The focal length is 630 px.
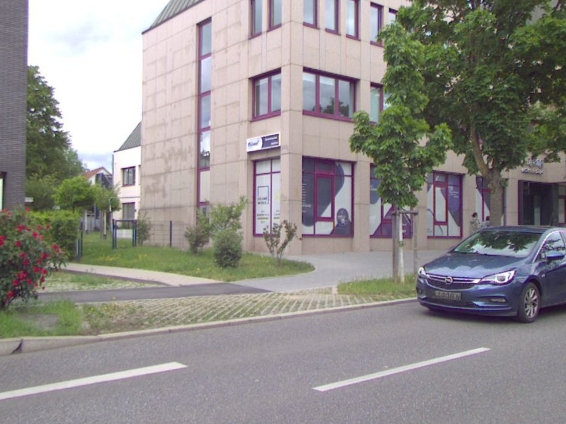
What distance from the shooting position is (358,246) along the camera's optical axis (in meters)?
25.8

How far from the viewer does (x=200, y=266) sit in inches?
749

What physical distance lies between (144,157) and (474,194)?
54.1 feet

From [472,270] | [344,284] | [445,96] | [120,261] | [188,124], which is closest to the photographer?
[472,270]

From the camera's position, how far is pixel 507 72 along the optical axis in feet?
69.2

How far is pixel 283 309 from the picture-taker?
1010cm

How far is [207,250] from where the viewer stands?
22984 millimetres

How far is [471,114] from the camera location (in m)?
19.0

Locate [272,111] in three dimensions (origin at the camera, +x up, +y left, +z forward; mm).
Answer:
(3809, 440, 24669)

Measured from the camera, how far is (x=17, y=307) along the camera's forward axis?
9.07 meters

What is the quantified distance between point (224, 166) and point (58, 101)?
120 ft

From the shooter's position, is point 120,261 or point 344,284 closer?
point 344,284

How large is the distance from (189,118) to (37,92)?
104ft

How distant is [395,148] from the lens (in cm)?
1458

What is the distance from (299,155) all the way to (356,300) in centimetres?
1259

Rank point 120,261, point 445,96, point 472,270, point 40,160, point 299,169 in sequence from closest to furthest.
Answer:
point 472,270
point 445,96
point 120,261
point 299,169
point 40,160

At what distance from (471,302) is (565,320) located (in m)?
1.37

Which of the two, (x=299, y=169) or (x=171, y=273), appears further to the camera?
(x=299, y=169)

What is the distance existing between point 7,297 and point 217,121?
1917 cm

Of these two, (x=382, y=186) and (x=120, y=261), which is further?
(x=120, y=261)

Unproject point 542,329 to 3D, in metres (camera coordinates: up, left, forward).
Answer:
(-1.57, -3.59, 9.04)

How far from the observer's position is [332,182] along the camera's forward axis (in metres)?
25.2

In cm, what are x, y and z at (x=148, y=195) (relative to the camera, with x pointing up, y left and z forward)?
(82, 698, 3192)
